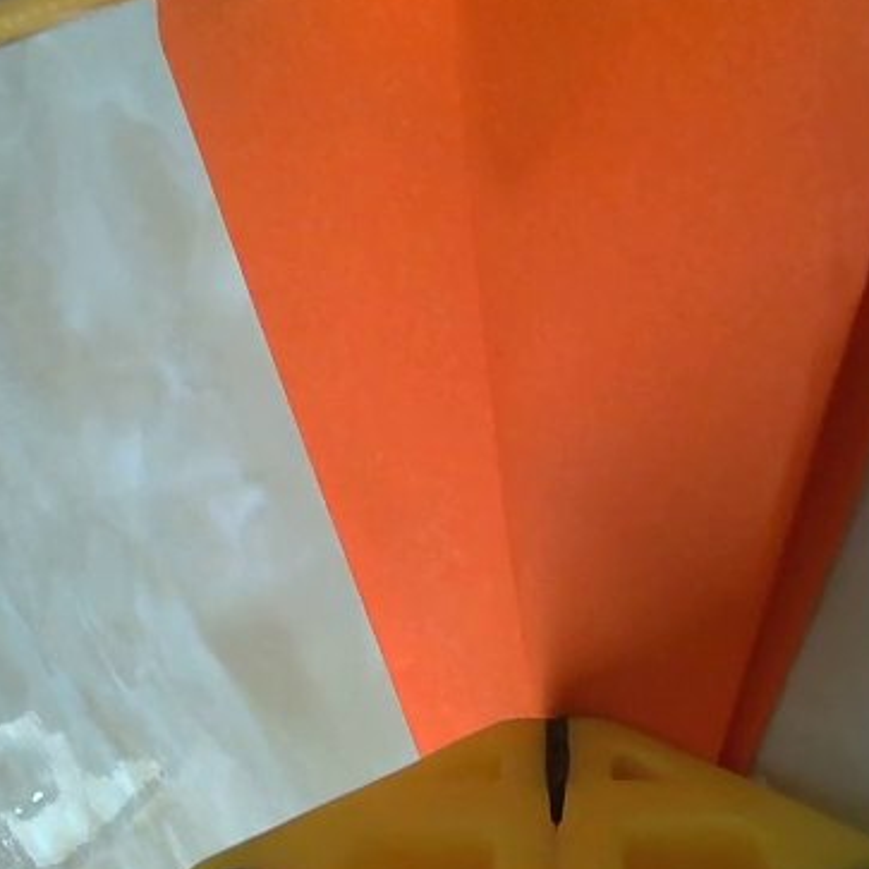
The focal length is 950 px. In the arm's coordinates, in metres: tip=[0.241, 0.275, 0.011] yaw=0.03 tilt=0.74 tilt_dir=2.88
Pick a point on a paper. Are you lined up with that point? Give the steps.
Paper: at (724, 238)
Spot straight below the gripper: (577, 759)
Gap right in the picture ≈ 0.016 m
Gap up in the picture ≈ 0.053 m
Picture right, in the arm's axes = (cos(yaw), sin(yaw)) = (cos(0.03), sin(0.03)) = (1.000, 0.030)
Picture up, in the arm's axes = (-sin(yaw), cos(yaw)) = (-0.030, 1.000)
Move = gap right * picture right + gap up * picture up = 0.016 * (1.000, 0.030) + 0.053 * (-0.030, 1.000) = (0.014, 0.053) m
New position = tip + move = (0.241, 0.275) + (0.014, 0.053) = (0.255, 0.328) m
Length of the move = sqrt(0.014^2 + 0.053^2) = 0.055 m
Lined up (within 0.02 m)? 0.055 >= 0.02, so no
